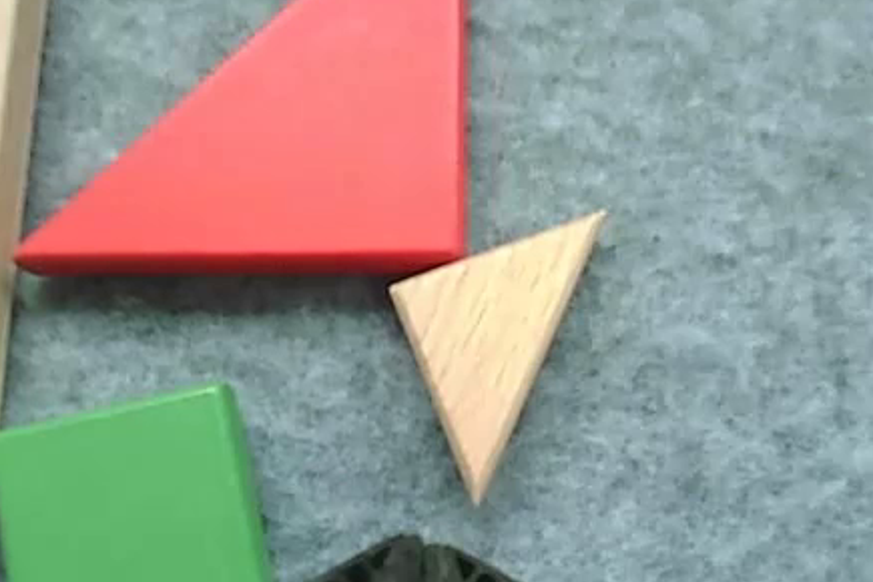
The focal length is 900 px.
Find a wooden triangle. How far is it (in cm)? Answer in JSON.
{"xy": [484, 314], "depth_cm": 13.1}
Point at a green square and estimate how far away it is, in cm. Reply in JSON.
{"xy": [127, 504], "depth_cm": 12.8}
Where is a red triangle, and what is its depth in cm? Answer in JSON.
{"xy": [314, 157], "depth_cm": 13.6}
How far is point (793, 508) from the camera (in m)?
0.138
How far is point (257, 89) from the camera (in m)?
0.139
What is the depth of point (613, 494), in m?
0.138
